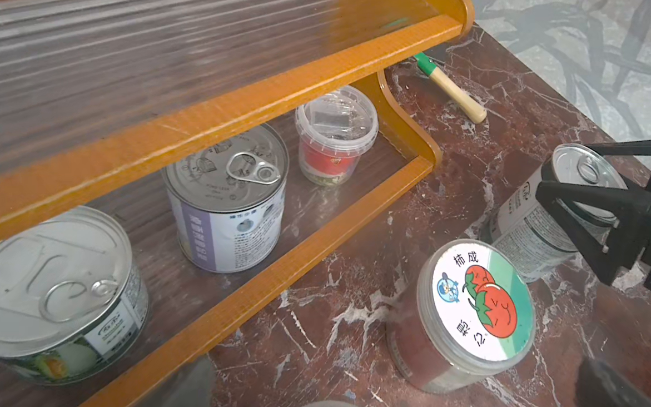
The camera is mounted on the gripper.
Depth check: which is nearer the camera, point (433, 163) or the taller labelled tin @ (228, 195)? Reply in plain English.
The taller labelled tin @ (228, 195), by the look of it.
Depth check: which is nearer the camera, point (210, 139) or point (48, 309)? Reply in plain English.
Point (210, 139), by the look of it.
Depth check: which is nearer the camera, point (88, 38) or point (132, 388)? Reply in plain English.
Point (88, 38), by the look of it.
More than 30 cm between the camera and the short pull-tab tin @ (44, 294)? Answer yes or no.
No
